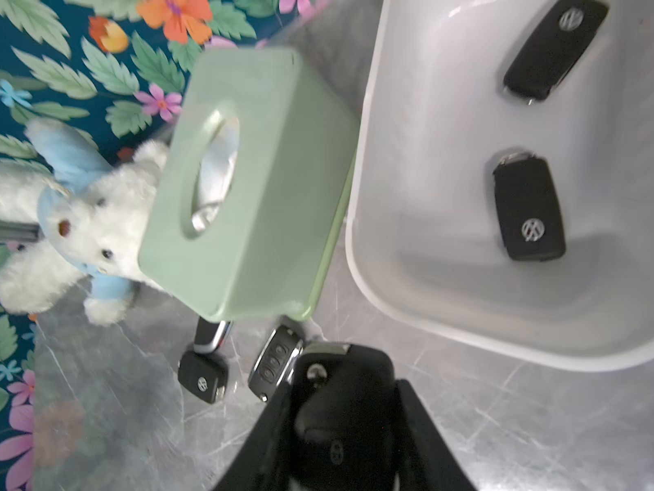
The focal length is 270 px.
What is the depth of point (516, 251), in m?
0.178
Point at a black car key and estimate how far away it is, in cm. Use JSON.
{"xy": [556, 45], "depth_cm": 18.2}
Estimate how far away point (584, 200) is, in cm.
17.7
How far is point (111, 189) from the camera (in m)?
0.259
